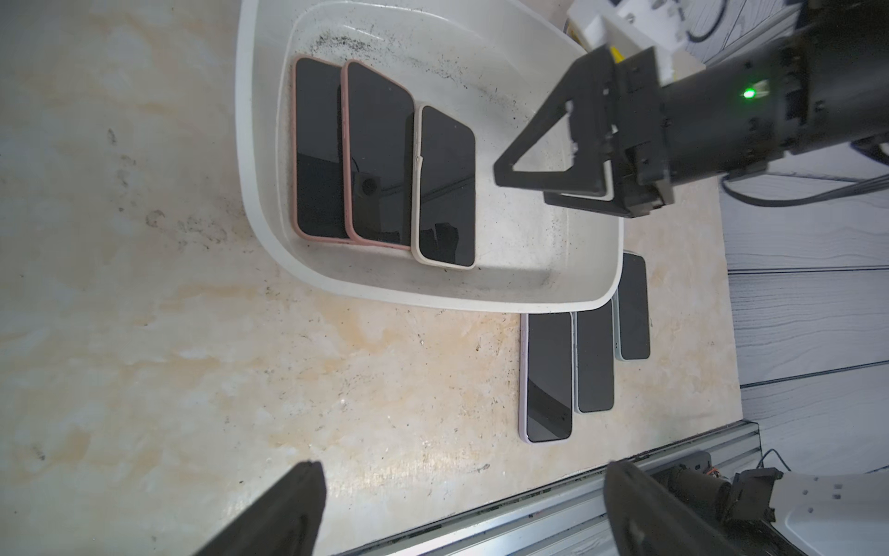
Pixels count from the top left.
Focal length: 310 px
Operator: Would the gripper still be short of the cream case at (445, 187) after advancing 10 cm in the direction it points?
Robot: Yes.
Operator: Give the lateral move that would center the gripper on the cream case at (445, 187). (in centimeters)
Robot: Left 0.6 cm.
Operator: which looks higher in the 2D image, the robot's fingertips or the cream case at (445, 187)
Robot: The cream case at (445, 187).
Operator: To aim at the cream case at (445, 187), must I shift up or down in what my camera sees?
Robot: Up.
